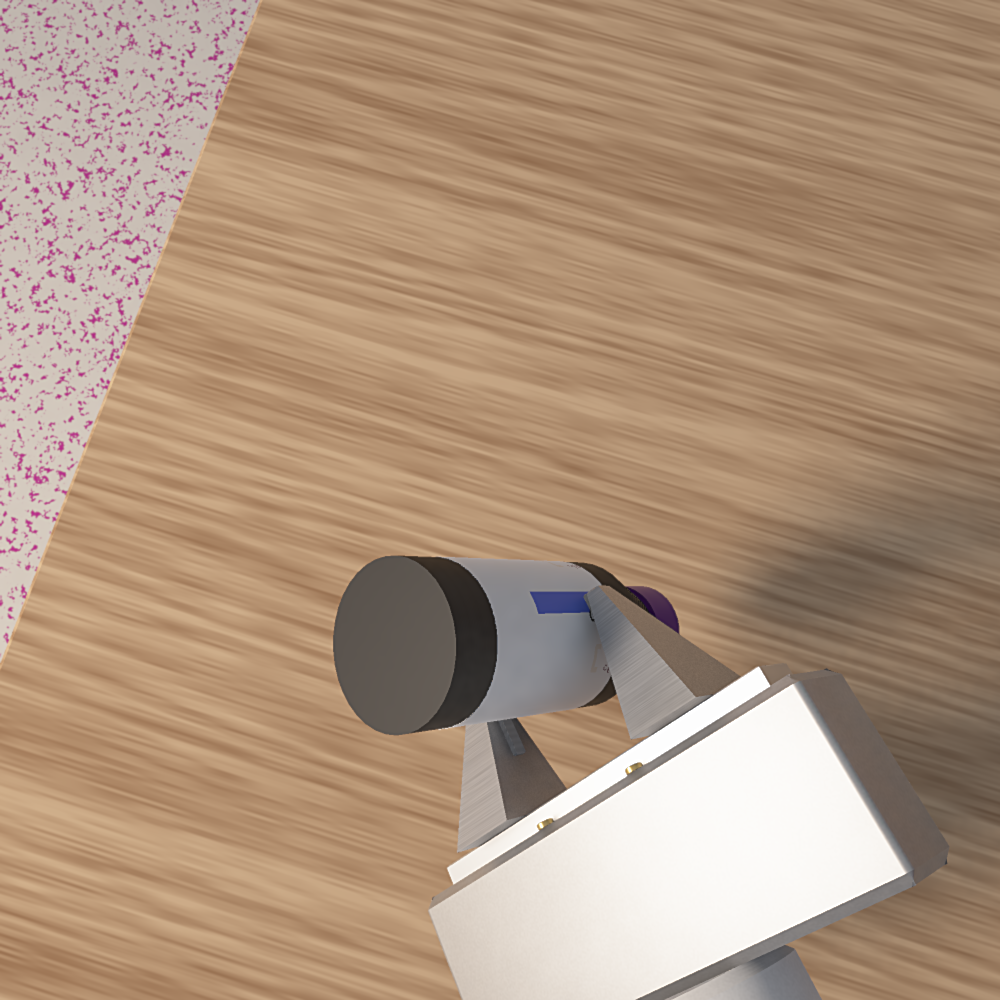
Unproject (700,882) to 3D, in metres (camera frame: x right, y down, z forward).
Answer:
(0.048, 0.091, 0.235)

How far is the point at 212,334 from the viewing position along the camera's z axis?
391 millimetres

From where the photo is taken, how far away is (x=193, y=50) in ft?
4.312

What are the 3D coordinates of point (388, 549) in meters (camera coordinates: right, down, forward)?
(-0.042, 0.019, 0.376)

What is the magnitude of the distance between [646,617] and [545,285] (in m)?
0.175

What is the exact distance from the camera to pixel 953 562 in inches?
14.88

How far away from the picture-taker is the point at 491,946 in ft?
0.901

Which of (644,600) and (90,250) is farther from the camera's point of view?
(90,250)

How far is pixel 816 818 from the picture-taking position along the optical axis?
218 millimetres

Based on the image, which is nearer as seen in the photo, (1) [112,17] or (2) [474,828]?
(2) [474,828]

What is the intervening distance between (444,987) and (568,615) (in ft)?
0.547

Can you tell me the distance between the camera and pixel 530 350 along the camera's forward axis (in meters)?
0.391

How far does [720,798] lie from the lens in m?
0.233

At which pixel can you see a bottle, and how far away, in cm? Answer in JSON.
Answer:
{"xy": [474, 640], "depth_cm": 23.7}

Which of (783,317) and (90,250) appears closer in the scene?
(783,317)

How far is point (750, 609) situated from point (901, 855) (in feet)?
0.561

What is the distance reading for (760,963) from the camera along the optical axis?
0.757 feet

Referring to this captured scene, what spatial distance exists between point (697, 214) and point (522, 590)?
214 millimetres
